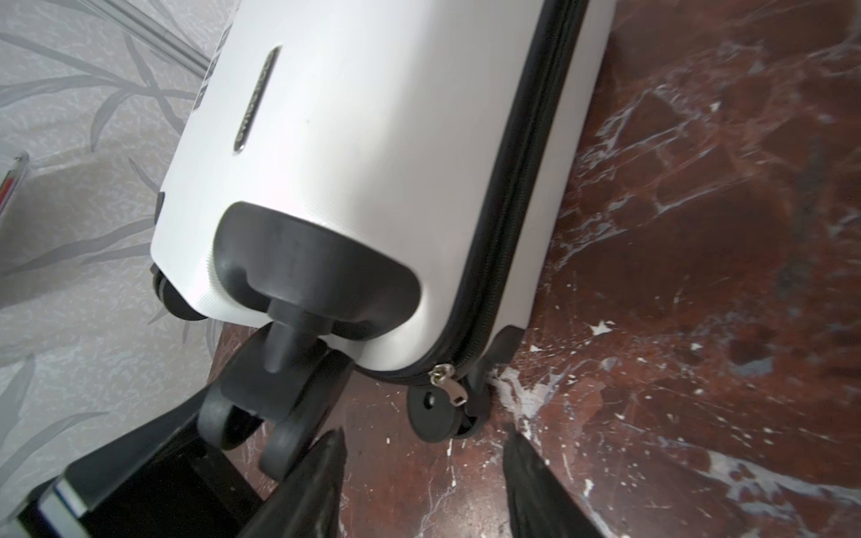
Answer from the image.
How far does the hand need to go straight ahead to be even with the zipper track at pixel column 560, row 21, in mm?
Roughly 157 millimeters.
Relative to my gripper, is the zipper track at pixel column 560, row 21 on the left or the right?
For the zipper track at pixel column 560, row 21, it's right.
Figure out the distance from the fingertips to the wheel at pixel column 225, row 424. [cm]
Close to 7.8 centimeters.
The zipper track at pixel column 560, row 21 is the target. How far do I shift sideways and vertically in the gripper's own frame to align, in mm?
It's 85 millimeters to the right and 130 millimeters up in the gripper's frame.
